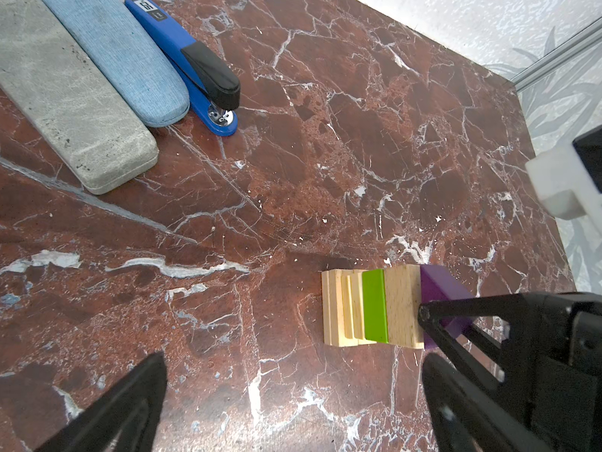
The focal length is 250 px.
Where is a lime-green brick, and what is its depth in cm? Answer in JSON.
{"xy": [371, 278], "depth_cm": 24.5}
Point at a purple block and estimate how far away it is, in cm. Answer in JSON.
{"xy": [442, 287], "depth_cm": 19.5}
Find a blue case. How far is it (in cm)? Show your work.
Location: (103, 27)
Edges: (100, 69), (145, 31)
Size in the image = sqrt((145 - 100)^2 + (69 - 31)^2) = 59 px
Physical size: about 5.8 cm
Distance = focal length * physical size / size in the image = 250 * 5.8 / 59 = 24.6 cm
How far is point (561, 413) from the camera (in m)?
0.10
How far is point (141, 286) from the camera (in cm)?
23.0
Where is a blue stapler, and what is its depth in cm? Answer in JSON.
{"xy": [211, 80], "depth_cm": 24.6}
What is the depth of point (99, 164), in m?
0.21
